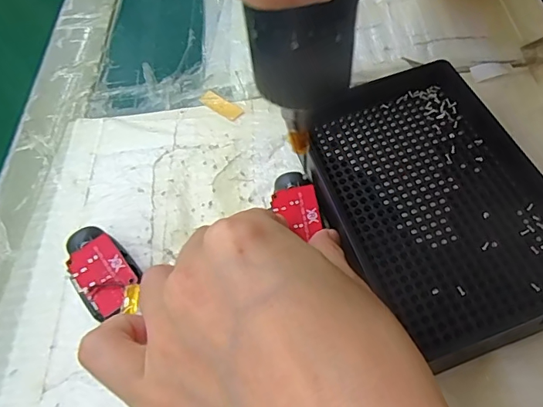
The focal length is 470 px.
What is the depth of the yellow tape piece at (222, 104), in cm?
28.3
